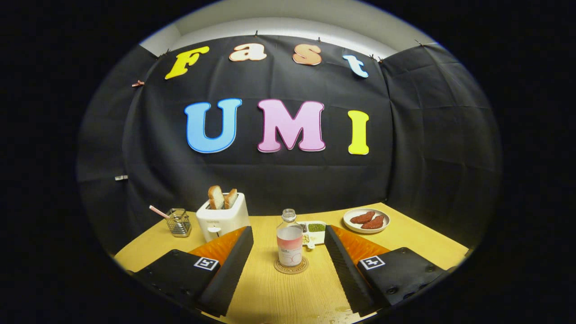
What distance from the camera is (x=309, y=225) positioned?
0.519 metres

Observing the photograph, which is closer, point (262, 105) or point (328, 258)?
point (328, 258)

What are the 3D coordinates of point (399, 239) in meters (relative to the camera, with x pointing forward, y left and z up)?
(0.350, -0.380, -0.288)

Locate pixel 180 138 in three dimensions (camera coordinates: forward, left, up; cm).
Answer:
(58.0, 56.4, 17.4)

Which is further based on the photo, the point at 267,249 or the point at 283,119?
the point at 283,119

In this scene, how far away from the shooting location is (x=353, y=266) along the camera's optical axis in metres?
0.070

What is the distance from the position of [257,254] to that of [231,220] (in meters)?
0.153

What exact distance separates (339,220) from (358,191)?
1.205 ft

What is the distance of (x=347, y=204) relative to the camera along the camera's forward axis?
2.743 ft

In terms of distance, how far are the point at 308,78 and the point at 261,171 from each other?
2.197 ft

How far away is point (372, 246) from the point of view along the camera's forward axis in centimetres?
9.1

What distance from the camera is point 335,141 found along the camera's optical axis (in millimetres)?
776

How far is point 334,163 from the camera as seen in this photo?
78.3 cm

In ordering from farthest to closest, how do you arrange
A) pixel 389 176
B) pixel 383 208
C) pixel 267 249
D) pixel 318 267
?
pixel 389 176 → pixel 383 208 → pixel 267 249 → pixel 318 267

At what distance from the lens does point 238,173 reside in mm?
674

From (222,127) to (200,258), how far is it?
2.288 ft

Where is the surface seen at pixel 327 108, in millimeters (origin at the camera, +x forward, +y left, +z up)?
(753, -205, 388)

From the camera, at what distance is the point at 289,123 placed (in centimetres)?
70.4

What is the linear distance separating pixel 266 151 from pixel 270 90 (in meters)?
0.379

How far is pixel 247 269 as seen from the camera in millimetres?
282

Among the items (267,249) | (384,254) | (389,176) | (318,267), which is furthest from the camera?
(389,176)

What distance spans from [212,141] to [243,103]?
264 millimetres

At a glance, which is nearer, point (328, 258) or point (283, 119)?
point (328, 258)
